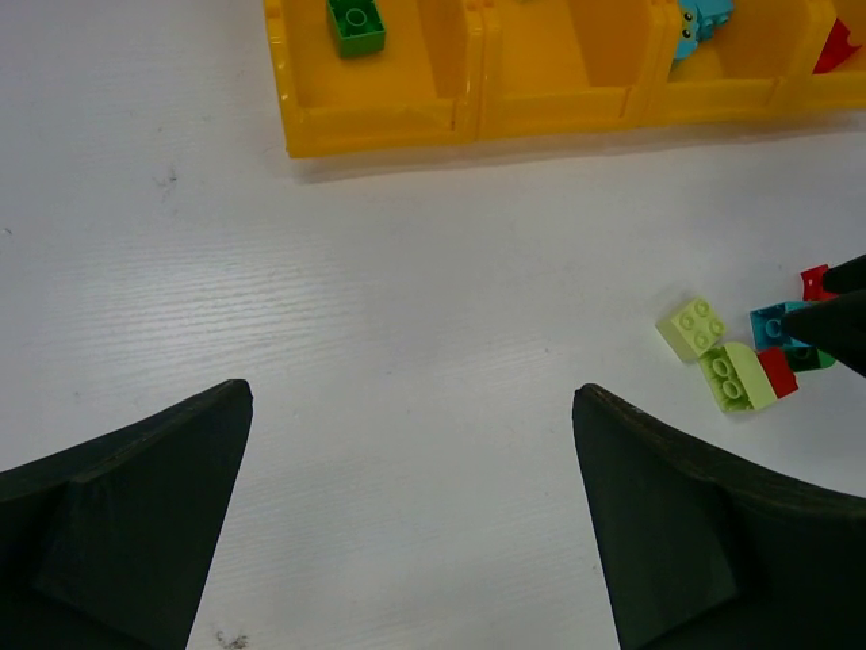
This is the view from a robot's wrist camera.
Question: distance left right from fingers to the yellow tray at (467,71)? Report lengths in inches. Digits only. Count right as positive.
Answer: +1.1

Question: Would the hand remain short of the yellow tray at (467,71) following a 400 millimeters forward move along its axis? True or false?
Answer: False

